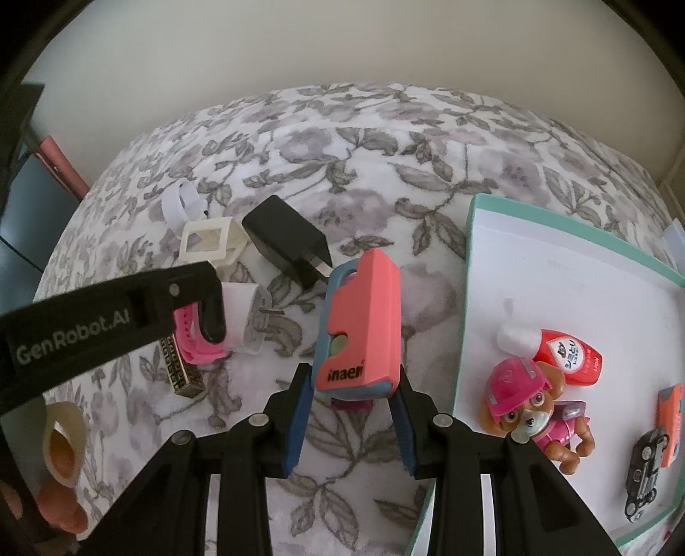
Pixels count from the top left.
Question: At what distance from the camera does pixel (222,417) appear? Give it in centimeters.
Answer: roughly 14.4cm

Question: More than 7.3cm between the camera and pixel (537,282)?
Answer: yes

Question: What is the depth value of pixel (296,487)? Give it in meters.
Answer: roughly 0.122m

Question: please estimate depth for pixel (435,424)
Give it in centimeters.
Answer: roughly 7.4cm

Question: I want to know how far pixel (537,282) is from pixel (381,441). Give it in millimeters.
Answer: roughly 142mm

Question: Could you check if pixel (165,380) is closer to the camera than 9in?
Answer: yes

